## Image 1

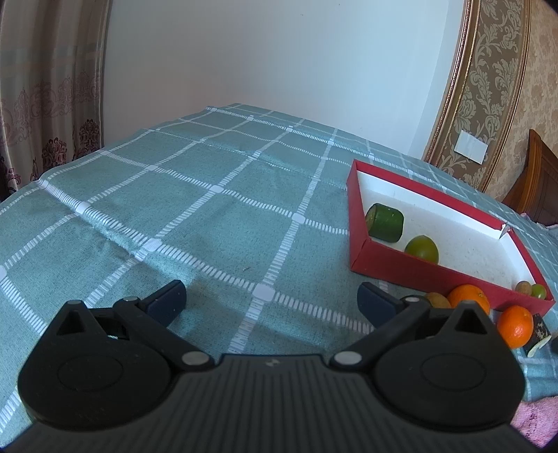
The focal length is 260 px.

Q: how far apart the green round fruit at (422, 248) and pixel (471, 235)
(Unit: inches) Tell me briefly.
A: About 8.2in apart.
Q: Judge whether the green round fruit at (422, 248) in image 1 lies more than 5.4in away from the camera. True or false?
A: true
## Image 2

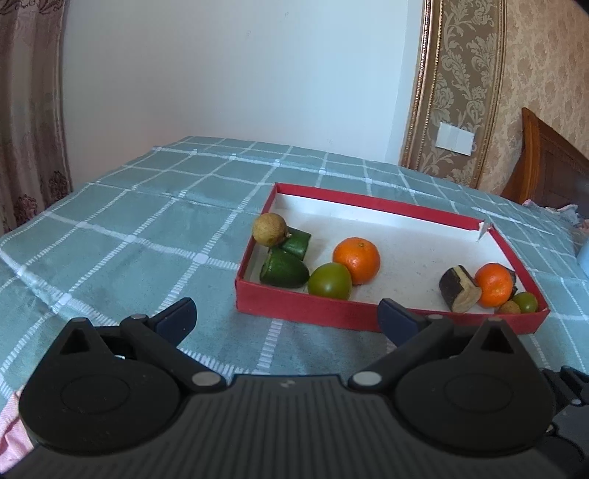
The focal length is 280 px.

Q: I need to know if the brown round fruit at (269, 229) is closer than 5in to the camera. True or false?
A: false
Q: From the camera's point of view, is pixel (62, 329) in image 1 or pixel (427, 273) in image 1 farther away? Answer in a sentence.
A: Pixel (427, 273) in image 1 is the more distant one.
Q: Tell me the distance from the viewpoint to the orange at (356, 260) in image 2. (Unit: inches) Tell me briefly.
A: Estimated at 8.9in.
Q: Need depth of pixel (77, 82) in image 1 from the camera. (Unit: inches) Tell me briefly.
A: About 25.0in from the camera.
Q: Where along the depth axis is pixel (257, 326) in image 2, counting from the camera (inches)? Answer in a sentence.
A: I'd estimate 7.6in.
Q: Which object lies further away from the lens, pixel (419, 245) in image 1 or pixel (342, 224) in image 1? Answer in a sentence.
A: The more distant is pixel (342, 224) in image 1.
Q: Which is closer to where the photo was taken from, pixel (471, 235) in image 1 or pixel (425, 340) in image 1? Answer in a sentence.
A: It's pixel (425, 340) in image 1.
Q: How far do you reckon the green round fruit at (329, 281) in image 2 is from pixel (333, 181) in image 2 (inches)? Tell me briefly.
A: 12.3in
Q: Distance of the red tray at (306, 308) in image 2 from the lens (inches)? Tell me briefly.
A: Roughly 7.3in from the viewpoint.
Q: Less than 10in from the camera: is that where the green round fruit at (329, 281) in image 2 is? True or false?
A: true
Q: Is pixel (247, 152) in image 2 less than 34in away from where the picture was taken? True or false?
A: true
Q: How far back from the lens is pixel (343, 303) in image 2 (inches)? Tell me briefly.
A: 7.0in from the camera.
